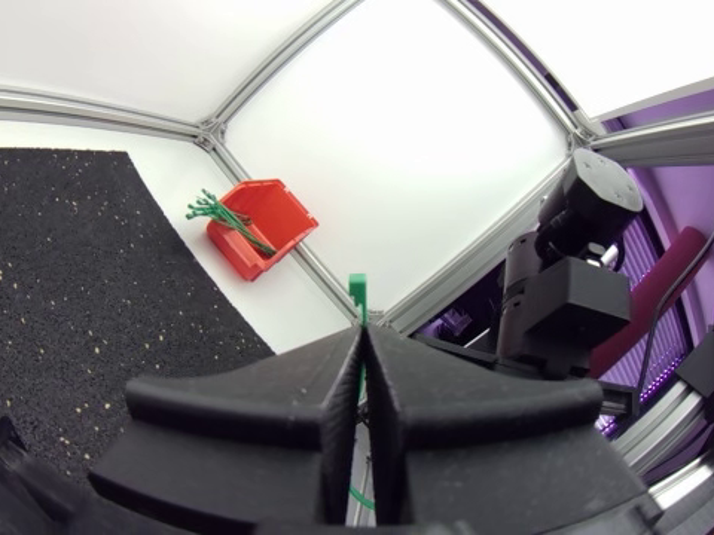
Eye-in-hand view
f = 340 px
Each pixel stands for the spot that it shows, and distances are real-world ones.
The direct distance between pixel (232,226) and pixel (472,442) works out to five hundred forty-nine millimetres.
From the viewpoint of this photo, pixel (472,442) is thirty-eight millimetres away.
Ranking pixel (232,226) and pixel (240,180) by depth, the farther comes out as pixel (240,180).
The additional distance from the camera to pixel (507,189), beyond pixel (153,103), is one hundred eighty-four millimetres.
